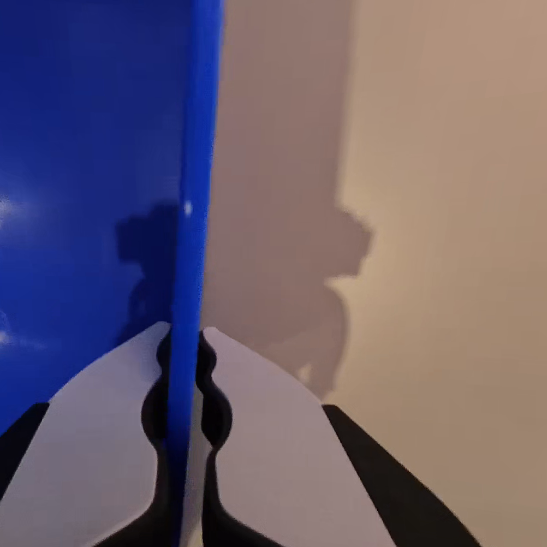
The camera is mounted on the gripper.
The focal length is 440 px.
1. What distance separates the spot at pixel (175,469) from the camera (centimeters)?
around 9.8 cm
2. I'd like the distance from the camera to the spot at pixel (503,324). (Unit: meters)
around 0.189 m
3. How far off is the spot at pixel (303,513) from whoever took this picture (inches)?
around 2.7 in
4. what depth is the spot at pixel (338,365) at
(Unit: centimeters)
around 19.3 cm
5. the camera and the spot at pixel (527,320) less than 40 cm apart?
yep
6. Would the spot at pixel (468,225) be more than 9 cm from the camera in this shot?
yep
